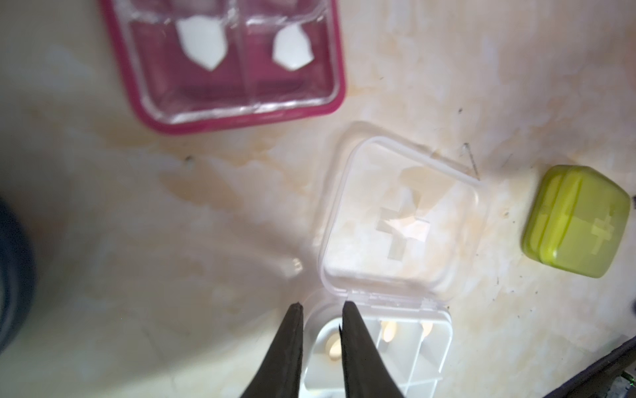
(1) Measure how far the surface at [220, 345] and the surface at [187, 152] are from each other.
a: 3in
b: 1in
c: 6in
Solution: a
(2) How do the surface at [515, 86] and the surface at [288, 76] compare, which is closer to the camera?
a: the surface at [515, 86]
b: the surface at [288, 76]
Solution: b
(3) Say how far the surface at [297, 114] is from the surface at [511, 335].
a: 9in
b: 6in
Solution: a
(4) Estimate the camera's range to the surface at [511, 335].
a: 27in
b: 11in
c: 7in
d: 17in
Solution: c
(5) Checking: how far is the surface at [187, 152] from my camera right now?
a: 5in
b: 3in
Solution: b
